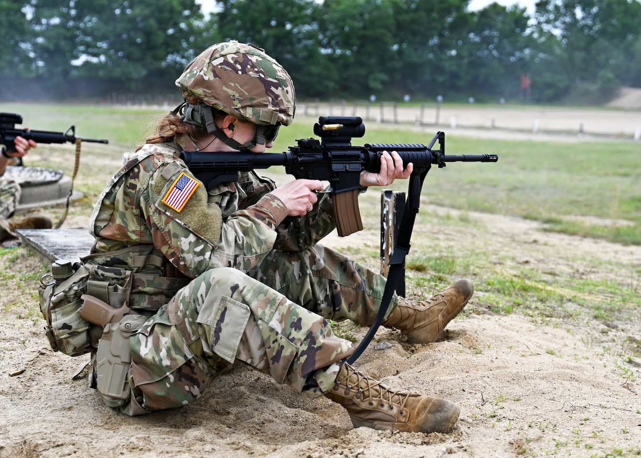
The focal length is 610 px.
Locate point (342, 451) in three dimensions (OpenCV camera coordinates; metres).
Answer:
(0.09, 0.93, 2.55)

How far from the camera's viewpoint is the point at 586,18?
79688 mm

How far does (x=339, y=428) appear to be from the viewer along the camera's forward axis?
293 cm

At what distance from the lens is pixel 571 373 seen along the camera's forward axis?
3.40 meters

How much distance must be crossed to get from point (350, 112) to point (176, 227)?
44146 mm

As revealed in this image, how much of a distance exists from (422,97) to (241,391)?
232ft

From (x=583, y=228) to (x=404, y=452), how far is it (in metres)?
7.82

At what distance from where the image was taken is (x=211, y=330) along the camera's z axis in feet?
8.45

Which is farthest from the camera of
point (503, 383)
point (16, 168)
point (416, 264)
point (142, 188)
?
point (16, 168)

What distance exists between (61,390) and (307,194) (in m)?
1.68

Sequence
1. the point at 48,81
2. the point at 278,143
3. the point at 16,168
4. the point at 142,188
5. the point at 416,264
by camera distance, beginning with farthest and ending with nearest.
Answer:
the point at 48,81 → the point at 278,143 → the point at 16,168 → the point at 416,264 → the point at 142,188

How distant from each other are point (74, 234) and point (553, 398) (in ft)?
15.5

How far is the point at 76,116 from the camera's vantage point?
36344 mm

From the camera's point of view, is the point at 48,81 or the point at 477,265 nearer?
the point at 477,265

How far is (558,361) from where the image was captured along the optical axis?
362 cm

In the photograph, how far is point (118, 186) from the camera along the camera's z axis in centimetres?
279

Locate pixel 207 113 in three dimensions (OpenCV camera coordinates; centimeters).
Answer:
(-54, -56, 294)

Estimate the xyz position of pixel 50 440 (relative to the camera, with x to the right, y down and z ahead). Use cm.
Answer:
(-115, 90, 259)

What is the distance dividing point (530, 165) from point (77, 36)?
62562 millimetres

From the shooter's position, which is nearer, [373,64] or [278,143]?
[278,143]

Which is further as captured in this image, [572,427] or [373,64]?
[373,64]

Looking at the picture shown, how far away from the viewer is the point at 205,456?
2510 millimetres

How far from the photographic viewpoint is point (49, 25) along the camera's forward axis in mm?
66750
